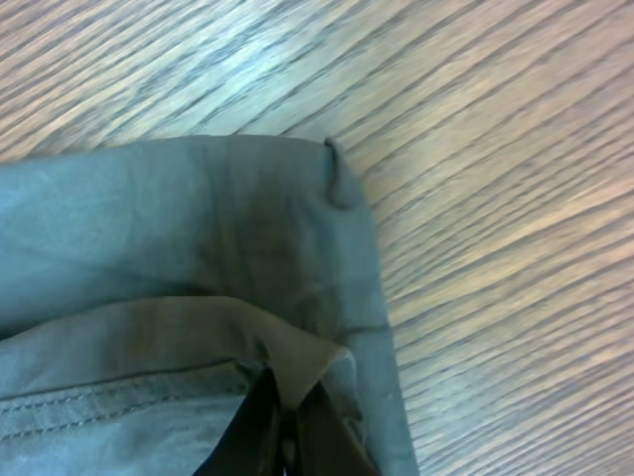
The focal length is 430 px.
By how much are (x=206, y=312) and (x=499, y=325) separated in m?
0.119

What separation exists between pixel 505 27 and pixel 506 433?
6.50 inches

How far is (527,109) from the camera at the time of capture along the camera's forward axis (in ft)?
0.543

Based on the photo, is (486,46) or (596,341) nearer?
(486,46)

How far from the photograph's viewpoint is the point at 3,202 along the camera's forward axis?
0.149 m

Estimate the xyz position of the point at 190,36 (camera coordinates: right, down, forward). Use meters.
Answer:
(-0.045, -0.073, 0.151)

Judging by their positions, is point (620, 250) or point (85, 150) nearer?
point (85, 150)

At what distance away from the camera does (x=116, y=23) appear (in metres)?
0.147

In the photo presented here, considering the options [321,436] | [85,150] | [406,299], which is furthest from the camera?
[406,299]

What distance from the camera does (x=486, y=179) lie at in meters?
0.169

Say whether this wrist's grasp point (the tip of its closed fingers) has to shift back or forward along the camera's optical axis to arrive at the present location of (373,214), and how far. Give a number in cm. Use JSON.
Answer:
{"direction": "forward", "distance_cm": 7.4}

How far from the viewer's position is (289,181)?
0.156 m

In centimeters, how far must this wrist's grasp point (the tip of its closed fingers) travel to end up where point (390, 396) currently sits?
9.9

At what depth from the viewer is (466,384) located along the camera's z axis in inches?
7.30

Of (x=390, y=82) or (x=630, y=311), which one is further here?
(x=630, y=311)

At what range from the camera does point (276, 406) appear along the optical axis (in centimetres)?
7.5

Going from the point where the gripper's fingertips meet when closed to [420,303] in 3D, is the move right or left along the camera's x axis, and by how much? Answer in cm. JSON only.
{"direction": "right", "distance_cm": 4.9}

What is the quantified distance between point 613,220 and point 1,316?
245 millimetres

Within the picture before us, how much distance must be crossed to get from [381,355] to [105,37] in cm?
15.9

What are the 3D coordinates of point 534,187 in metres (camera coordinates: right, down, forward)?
(0.084, -0.020, 0.171)

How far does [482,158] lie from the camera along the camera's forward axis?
16.8 cm

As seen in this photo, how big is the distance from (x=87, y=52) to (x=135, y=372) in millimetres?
124

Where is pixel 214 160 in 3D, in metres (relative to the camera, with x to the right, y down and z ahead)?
(-0.038, -0.028, 0.154)

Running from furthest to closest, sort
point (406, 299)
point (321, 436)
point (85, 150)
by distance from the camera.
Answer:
point (406, 299) → point (85, 150) → point (321, 436)

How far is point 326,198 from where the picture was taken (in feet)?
0.520

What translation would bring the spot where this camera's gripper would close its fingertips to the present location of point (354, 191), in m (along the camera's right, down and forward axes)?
(0.021, -0.052, 0.068)

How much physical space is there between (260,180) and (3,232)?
99 mm
